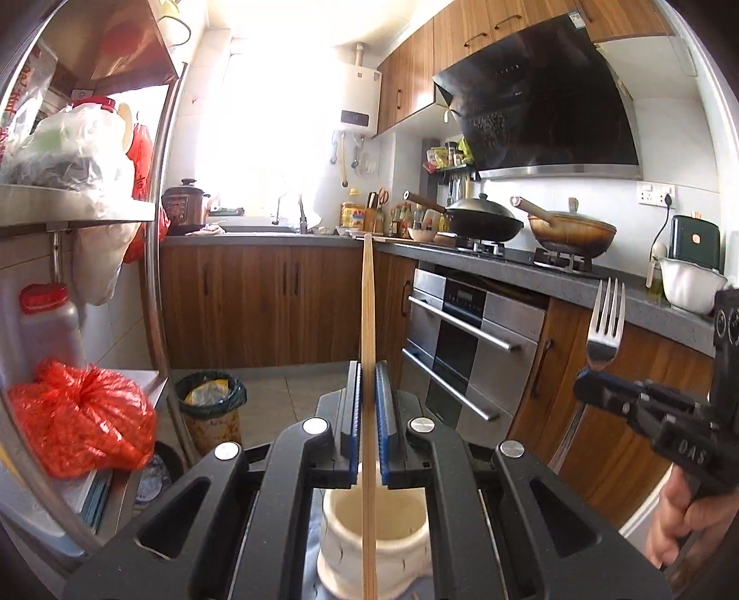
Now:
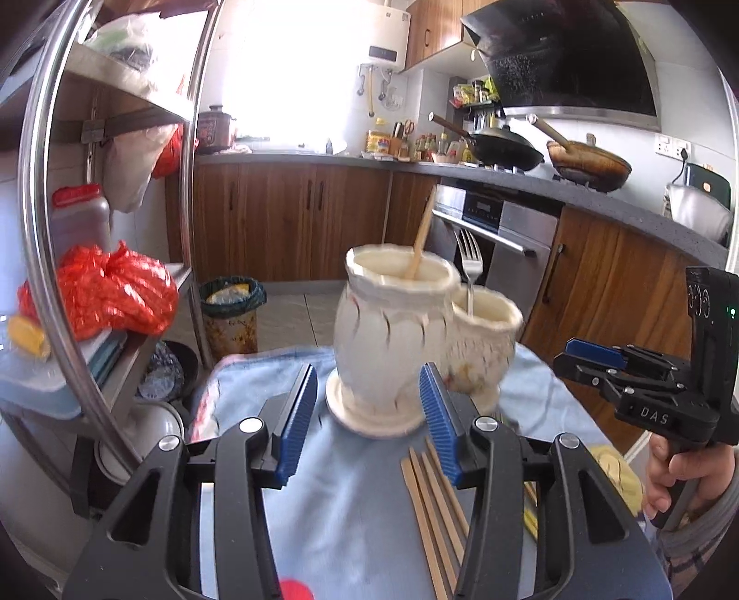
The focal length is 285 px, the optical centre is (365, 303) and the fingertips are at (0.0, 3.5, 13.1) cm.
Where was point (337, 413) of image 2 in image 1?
[330, 588]
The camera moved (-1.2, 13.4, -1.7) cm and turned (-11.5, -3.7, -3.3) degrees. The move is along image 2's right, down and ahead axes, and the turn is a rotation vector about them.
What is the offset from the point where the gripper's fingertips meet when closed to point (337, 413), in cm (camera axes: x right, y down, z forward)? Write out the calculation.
Match in image 1: (330, 588)
Lens distortion: too large to triangulate
Estimated depth ~ 23.5 cm
Right of the camera ~ -2.4 cm
Down from the camera ~ 9.7 cm
Offset = (right, down, depth) - fingertips = (-2.4, 9.7, 23.5) - (0.0, 3.5, 13.1) = (-2.4, 6.2, 10.4) cm
Would closing now pinch that exact spot? no
